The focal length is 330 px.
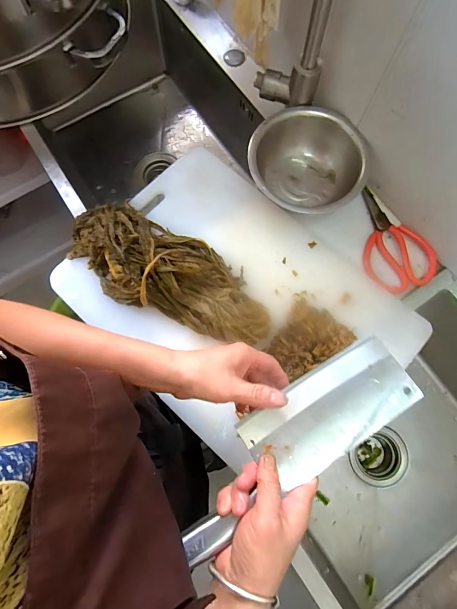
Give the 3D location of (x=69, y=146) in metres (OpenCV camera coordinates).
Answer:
(-0.391, -0.387, 0.817)

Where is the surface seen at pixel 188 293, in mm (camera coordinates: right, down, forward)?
(-56, -16, 471)

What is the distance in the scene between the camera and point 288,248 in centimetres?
51.0

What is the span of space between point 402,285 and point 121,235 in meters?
0.42

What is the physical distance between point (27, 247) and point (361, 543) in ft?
4.45

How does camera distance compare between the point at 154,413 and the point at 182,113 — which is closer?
the point at 154,413

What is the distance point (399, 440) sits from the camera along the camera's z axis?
61.3 centimetres

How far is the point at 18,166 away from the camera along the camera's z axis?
98.2 cm

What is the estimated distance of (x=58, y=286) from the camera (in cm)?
50.8

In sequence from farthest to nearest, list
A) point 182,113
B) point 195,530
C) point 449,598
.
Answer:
point 182,113 → point 449,598 → point 195,530

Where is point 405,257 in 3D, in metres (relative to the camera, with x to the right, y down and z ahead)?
(0.274, -0.073, 0.515)

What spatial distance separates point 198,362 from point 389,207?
0.43m

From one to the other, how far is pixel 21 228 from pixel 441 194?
4.365ft

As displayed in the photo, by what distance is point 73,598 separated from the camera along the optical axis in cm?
17.3

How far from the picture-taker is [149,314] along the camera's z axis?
49.9cm

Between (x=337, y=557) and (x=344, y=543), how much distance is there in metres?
0.03

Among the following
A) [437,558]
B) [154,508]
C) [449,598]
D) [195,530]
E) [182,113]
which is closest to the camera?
[154,508]

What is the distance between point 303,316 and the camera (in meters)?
0.47

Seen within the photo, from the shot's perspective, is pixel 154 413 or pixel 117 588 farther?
pixel 154 413

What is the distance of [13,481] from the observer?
0.504 feet

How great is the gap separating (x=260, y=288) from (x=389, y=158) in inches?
11.25

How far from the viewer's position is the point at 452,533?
557mm
